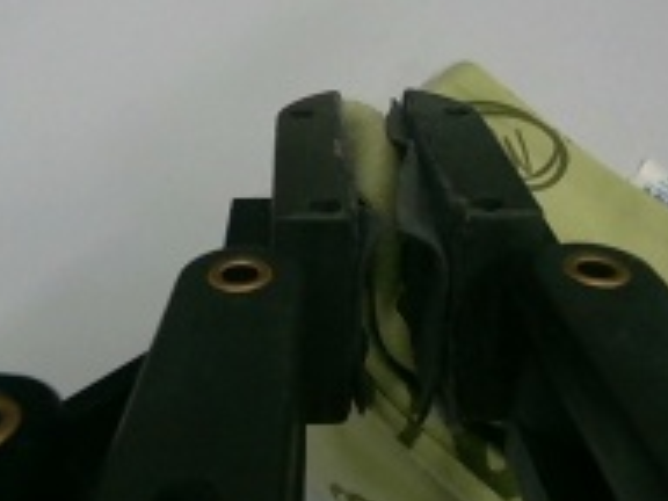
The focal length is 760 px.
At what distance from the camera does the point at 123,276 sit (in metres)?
0.215

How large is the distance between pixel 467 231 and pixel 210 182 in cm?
15.5

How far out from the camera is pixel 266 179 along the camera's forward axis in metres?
0.233

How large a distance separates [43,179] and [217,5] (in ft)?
0.292

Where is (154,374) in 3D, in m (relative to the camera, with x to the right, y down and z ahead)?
(-0.015, 0.010, 0.065)

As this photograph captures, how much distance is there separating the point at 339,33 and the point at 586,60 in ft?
0.310

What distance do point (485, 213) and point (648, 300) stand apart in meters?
0.020

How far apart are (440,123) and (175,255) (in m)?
0.128

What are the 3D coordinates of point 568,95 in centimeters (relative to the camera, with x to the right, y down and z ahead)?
(8.5, -5.6, 27.2)

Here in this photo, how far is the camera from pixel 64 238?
217 millimetres

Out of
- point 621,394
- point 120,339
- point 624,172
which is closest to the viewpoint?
point 621,394

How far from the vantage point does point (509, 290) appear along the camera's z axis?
0.085 metres

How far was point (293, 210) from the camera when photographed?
0.281 ft

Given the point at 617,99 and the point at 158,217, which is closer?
the point at 158,217

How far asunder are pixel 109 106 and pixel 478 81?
126 mm

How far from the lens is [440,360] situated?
0.094m

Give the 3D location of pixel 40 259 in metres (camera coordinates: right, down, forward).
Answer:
(-0.083, 0.002, 0.213)

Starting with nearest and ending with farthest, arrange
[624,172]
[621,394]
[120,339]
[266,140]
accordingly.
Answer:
[621,394] → [120,339] → [266,140] → [624,172]

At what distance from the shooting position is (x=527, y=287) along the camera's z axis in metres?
0.079

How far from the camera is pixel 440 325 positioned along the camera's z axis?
91mm

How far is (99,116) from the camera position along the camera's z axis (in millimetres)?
235

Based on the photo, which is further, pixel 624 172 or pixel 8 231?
pixel 624 172
